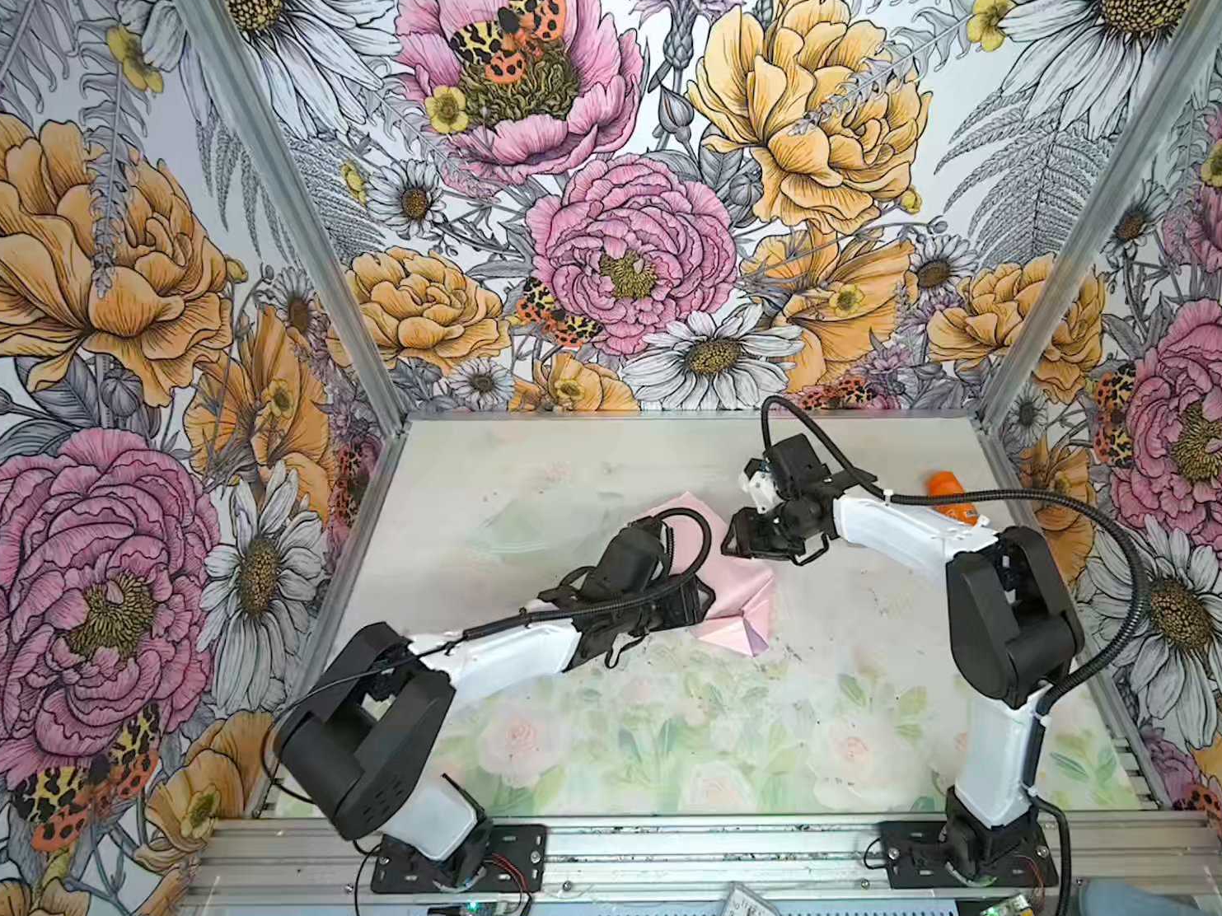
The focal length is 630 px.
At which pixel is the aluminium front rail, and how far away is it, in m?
(593, 862), 0.765 m
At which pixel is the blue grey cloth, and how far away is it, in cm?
(1113, 914), 69.6 cm
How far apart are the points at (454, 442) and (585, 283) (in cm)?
41.1
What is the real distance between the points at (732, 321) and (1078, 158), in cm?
56.1
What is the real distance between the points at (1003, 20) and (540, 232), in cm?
68.5
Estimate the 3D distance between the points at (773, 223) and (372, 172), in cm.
60.8
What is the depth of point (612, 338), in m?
1.149
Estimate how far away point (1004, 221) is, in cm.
99.2
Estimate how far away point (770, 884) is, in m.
0.743
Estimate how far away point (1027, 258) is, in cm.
103.9
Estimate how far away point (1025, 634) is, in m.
0.526
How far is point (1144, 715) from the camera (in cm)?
88.4
